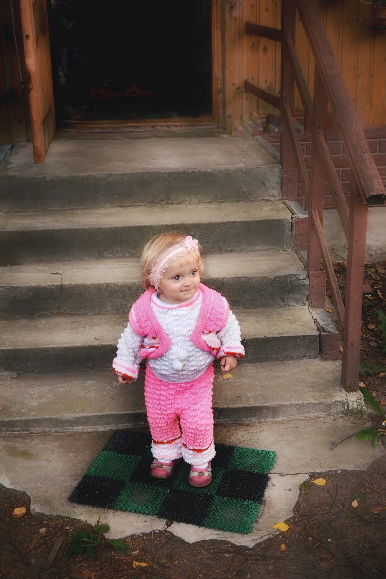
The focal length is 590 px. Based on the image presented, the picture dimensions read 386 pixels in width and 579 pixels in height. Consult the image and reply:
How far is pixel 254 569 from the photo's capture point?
220 centimetres

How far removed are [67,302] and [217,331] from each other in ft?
4.20

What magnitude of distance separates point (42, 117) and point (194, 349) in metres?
2.60

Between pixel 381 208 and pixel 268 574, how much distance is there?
367 cm

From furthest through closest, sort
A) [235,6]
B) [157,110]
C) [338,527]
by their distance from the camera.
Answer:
1. [157,110]
2. [235,6]
3. [338,527]

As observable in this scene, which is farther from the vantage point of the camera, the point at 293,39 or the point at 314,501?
the point at 293,39

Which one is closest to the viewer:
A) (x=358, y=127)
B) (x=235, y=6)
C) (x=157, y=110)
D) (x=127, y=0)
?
(x=358, y=127)

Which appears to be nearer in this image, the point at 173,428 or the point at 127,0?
the point at 173,428

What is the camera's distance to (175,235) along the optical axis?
8.31ft

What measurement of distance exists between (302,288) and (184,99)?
4670 millimetres

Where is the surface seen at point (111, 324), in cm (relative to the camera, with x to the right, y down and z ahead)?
(-48, 21, 350)

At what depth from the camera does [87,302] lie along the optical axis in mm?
3604

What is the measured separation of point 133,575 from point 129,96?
6.75 meters

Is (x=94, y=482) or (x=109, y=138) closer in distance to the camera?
(x=94, y=482)

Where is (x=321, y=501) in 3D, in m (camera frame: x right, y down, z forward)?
(0.55, 0.90, 2.53)

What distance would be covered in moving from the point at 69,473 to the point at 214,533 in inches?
30.2

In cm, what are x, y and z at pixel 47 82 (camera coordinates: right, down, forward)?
(-125, -178, 508)

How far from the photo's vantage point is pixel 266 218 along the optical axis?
387 cm

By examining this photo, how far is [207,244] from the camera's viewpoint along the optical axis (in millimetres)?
3904

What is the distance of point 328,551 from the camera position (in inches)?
89.3

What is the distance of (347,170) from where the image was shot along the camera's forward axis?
16.4 ft

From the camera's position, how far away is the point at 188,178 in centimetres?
420

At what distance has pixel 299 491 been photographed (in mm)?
2592
